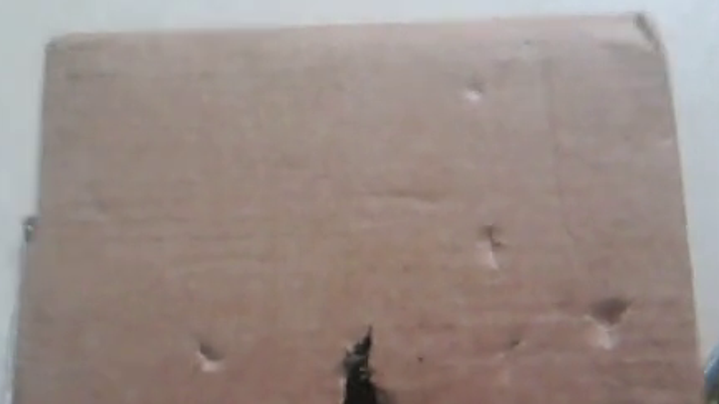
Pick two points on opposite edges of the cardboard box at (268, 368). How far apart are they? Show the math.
True span: about 13.1 cm
Edge pixels: (17, 378), (695, 353)
Span in the image = sqrt((695 - 17)^2 + (378 - 353)^2) = 678 px
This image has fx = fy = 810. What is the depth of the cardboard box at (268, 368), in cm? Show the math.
Depth = focal length * true span / span in the image = 810 * 13.1 / 678 = 15.7 cm
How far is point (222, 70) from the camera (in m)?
0.174
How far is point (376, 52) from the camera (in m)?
0.173
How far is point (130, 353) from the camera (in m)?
0.161
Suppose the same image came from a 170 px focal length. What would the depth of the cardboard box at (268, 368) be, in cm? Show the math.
Depth = focal length * true span / span in the image = 170 * 13.1 / 678 = 3.3 cm
